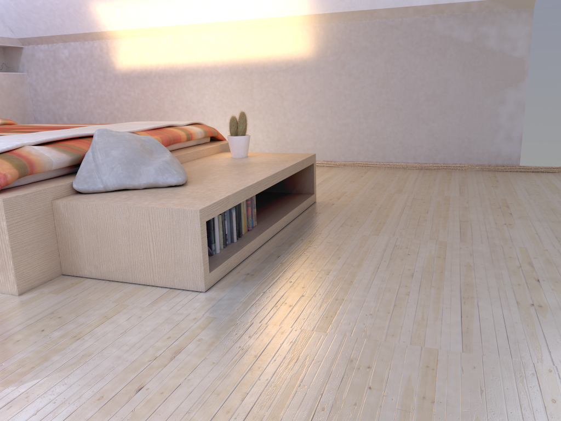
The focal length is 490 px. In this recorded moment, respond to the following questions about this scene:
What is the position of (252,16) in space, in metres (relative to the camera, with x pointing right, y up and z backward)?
(-0.25, 1.71, -4.28)

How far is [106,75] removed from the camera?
16.5 feet

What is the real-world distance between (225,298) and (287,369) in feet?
1.63

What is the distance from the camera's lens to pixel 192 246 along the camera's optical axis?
1709mm

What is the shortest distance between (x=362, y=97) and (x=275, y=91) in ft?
2.63

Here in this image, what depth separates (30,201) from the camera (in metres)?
1.78

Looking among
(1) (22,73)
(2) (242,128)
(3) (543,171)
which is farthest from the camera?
(1) (22,73)

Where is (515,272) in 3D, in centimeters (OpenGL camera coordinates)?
(89, -23, -185)

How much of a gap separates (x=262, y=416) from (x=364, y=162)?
137 inches

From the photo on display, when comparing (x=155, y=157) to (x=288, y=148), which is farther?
(x=288, y=148)

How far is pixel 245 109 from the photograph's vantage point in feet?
15.1

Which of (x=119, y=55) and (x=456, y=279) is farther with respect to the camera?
(x=119, y=55)

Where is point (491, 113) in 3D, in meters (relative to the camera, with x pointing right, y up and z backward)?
(1.70, 0.78, -3.90)

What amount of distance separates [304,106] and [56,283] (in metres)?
3.02

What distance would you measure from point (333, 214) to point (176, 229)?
4.12 ft

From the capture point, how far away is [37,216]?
5.96 ft

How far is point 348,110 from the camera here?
428 centimetres

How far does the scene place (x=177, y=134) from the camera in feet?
9.46

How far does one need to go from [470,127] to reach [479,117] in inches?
4.1

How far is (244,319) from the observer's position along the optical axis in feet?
5.01

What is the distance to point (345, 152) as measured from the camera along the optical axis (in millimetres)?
4379

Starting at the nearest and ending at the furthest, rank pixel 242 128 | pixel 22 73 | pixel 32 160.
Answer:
pixel 32 160 → pixel 242 128 → pixel 22 73

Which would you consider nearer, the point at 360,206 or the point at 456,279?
the point at 456,279
